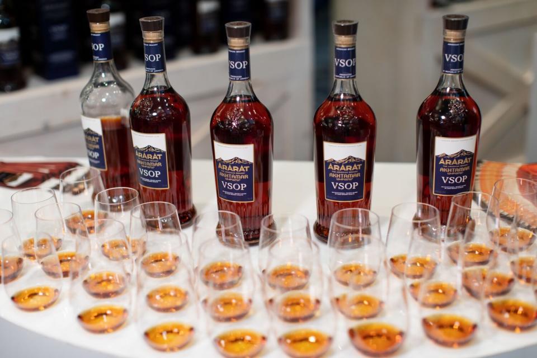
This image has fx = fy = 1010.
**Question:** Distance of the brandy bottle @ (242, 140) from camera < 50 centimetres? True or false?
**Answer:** False

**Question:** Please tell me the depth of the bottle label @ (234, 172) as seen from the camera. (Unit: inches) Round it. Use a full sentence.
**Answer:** The bottle label @ (234, 172) lies at roughly 50 inches from the camera.

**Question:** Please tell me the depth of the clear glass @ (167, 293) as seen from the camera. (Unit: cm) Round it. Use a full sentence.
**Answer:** The camera is separated from the clear glass @ (167, 293) by 108 centimetres.

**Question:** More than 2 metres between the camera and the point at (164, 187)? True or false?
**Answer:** False

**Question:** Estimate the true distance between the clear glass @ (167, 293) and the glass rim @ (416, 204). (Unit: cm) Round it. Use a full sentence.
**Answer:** The real-world distance between the clear glass @ (167, 293) and the glass rim @ (416, 204) is approximately 32 centimetres.

